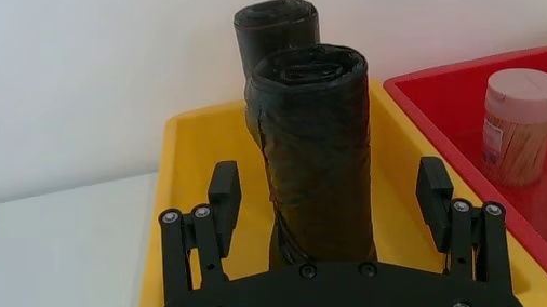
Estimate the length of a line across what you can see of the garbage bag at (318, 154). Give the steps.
True span ≈ 4.7 cm
Endpoints: (263, 157), (369, 152)
Span in the image = √((369 - 263)² + (157 - 152)²) = 106 px
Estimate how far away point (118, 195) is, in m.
0.398
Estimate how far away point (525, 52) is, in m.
0.389
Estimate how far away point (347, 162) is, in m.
0.182
